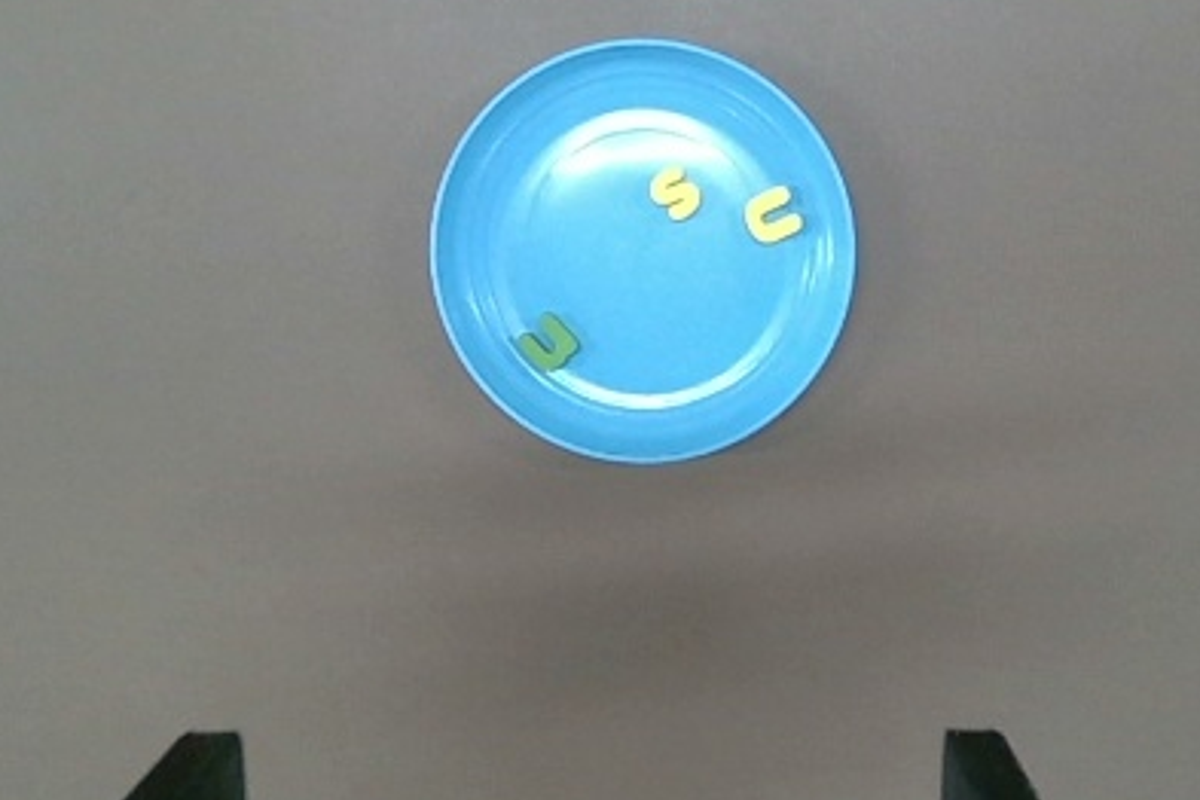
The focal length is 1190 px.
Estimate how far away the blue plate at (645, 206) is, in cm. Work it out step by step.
Real span ≈ 19.7 cm
Edge pixels: (642, 41), (642, 462)
Span in the image = 462 − 41 = 421 px
Distance = focal length × real span ÷ span in the image = 1190 × 19.7 ÷ 421 = 55.7 cm
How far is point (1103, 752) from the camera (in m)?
0.60
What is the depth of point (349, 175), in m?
0.58
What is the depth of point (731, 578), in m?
0.59
